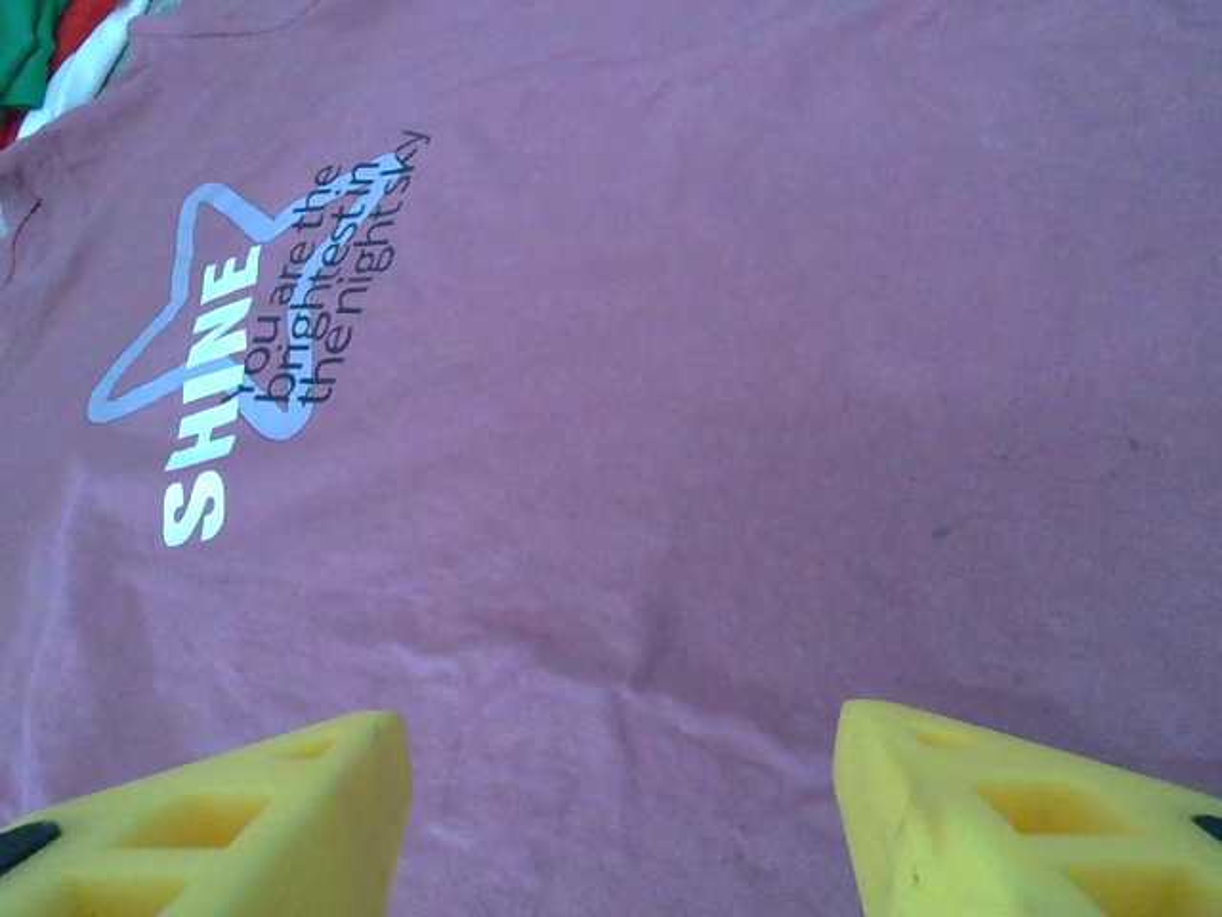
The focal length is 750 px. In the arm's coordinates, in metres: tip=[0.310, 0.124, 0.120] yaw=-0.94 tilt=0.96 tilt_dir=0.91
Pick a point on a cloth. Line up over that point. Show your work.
Cloth: pixel (608, 390)
Going straight down, the gripper lands at: (777, 783)
Offset right in the image: about -0.040 m
Offset up in the image: about 0.117 m
Image right, in the arm's axes = (cos(yaw), sin(yaw)) = (cos(-0.94), sin(-0.94)) = (0.590, -0.808)
Image up, in the arm's axes = (-sin(yaw), cos(yaw)) = (0.808, 0.590)
Move = offset right * image right + offset up * image up = -0.040 * (0.590, -0.808) + 0.117 * (0.808, 0.590) = (0.071, 0.101) m
Goal = tip + move = (0.310, 0.124) + (0.071, 0.101) = (0.381, 0.225) m
Length of the move = sqrt(0.071^2 + 0.101^2) = 0.123 m
Lined up before moving (within 0.02 m)? 0.123 >= 0.02, so no
